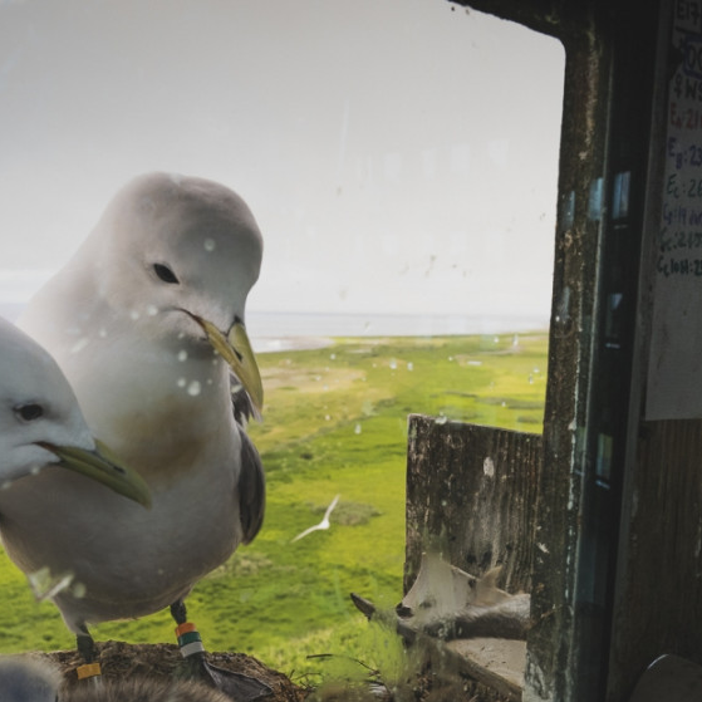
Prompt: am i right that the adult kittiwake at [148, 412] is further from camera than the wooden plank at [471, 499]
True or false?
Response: false

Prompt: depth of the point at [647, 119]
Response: Roughly 62.4 centimeters from the viewpoint.

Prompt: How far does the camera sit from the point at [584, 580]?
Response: Roughly 66.9 centimeters.

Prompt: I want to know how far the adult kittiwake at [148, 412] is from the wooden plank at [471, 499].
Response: I get 47.7 centimeters.

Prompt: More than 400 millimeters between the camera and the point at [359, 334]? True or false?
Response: true

